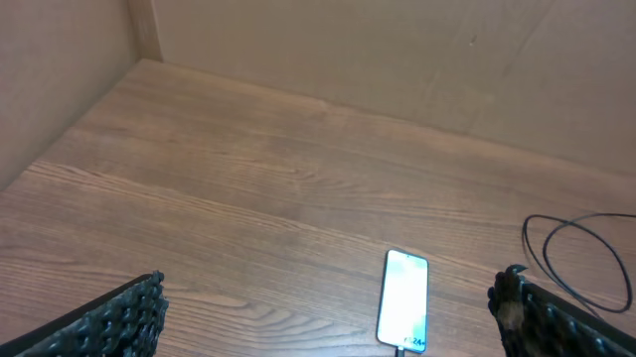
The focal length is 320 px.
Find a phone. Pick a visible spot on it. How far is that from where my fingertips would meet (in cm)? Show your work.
Where the fingertips would meet: at (315, 293), depth ≈ 9.5 cm
Phone: at (402, 327), depth ≈ 50.1 cm
Ahead = object depth - fingertip depth = 50.1 - 9.5 = 40.6 cm
Right of the fingertips ≈ 13.2 cm
Down from the fingertips ≈ 19.8 cm
Distance = √(ahead² + right² + down²) = √(40.6² + 13.2² + 19.8²) = 47.1 cm
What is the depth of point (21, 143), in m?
0.566
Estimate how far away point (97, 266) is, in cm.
49.0
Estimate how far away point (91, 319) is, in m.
0.064
